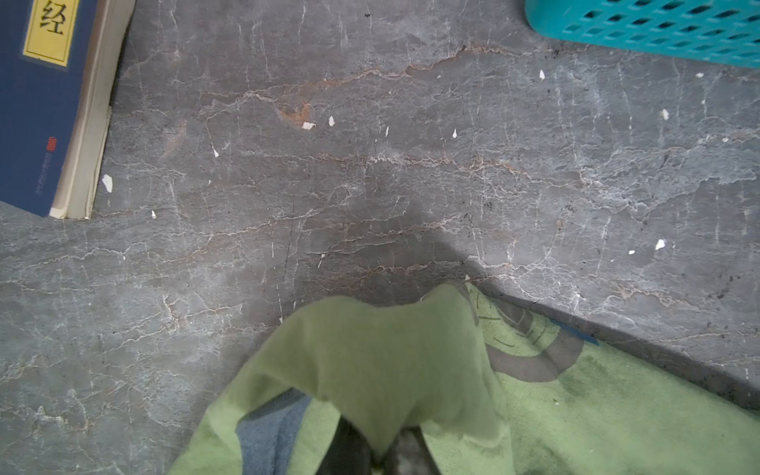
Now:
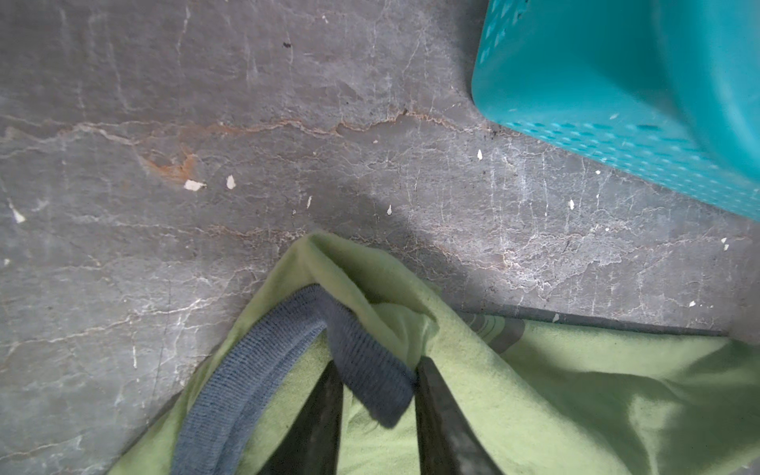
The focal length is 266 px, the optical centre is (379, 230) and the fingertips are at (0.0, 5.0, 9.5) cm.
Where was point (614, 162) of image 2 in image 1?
[721, 59]
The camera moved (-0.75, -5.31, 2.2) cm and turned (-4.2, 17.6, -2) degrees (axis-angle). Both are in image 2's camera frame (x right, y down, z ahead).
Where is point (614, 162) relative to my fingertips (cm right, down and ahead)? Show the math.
Match in image 1: (721, 59)
Lens distortion: small
With the camera's turn undone = (721, 59) rotated by (4.2, -17.6, 2) degrees = (574, 89)
Shift in y = 89 - 162 = -73 px
Pixels from centre = 89 - 230 = -141 px
Depth = (focal length * move down - pixels from centre * move ahead) / shift = (266 * (-5.31) - (-141) * 2.2) / (-73) = (-1412.46 - (-310.2)) / (-73) = -1102.26 / (-73) = 15.1 cm
Right of the camera ≈ 13.4 cm
Down from the camera ≈ -3.6 cm
Offset = (right, down, depth) - fingertips = (13.4, -3.6, 15.1) - (0.0, 5.0, 9.5) = (13.4, -8.6, 5.6) cm
Between the fingers? no
